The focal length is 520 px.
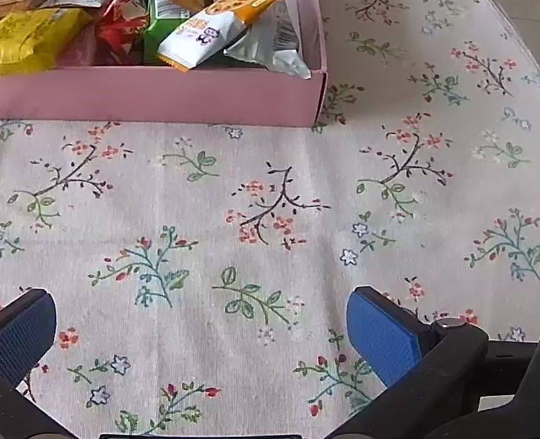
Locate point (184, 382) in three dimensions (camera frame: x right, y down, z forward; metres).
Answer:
(-0.037, 0.075, 0.227)

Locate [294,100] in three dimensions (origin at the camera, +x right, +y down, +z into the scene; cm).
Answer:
(1.5, -6.9, 29.6)

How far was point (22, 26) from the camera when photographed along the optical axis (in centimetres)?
26.7

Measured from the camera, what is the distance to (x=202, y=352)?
236mm

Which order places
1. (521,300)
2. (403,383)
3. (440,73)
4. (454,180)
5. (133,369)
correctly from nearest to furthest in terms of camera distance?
(403,383) → (133,369) → (521,300) → (454,180) → (440,73)

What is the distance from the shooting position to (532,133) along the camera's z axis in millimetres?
318

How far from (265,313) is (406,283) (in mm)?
74

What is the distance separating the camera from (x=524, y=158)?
0.31 meters

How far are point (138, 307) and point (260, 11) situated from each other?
0.17 m

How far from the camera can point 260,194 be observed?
0.29 m

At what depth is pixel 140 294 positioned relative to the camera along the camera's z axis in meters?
0.25

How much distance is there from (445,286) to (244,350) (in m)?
0.11

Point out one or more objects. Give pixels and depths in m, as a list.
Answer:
- green packet (163, 17): 0.295 m
- pink box (126, 101): 0.295 m
- white-and-orange cookie packet (216, 24): 0.269 m
- yellow packet (21, 42): 0.252 m
- floral cloth (201, 218): 0.275 m

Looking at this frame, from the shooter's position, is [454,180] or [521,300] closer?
[521,300]

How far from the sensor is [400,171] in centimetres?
29.6

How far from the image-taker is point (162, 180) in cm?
28.7

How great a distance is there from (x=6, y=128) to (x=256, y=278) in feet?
0.62

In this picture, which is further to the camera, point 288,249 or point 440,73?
point 440,73
